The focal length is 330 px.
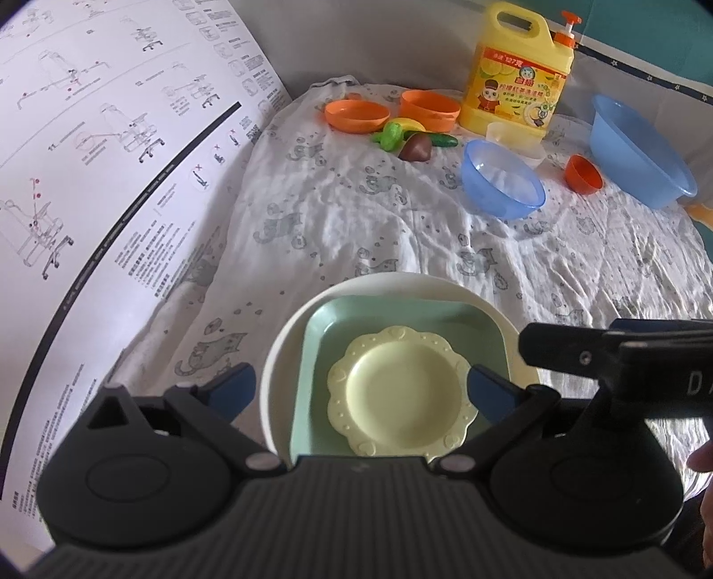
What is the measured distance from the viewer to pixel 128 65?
0.242m

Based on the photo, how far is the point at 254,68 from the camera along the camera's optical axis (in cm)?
46.7

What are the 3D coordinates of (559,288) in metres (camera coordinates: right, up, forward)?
(0.194, -0.003, 0.279)

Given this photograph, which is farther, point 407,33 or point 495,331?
point 407,33

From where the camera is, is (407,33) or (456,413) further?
(407,33)

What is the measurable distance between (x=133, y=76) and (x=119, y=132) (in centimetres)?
8.8

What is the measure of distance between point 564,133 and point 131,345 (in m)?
0.710

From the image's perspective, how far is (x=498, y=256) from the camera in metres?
0.293

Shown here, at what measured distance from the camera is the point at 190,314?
0.832ft

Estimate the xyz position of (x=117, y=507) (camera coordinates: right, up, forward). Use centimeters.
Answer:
(-4.3, -4.0, 3.7)

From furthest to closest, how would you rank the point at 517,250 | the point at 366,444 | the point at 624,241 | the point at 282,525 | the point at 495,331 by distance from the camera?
the point at 624,241, the point at 517,250, the point at 495,331, the point at 366,444, the point at 282,525

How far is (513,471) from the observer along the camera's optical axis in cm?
5.3

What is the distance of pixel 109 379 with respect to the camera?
0.201 metres

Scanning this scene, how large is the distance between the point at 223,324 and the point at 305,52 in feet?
1.805

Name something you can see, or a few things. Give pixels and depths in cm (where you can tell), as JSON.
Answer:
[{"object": "square green plate", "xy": [405, 318], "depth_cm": 23.6}, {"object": "small orange bowl", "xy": [583, 175], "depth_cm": 39.6}, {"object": "large printed instruction sheet", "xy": [111, 177], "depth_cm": 22.8}, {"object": "blue bowl", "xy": [502, 184]}, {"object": "round white plate", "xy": [386, 281], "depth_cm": 24.5}, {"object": "big blue basin", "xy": [636, 152]}]

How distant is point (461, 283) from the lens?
26.9cm

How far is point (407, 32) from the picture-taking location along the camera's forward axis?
460 millimetres

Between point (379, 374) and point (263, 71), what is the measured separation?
1.872ft
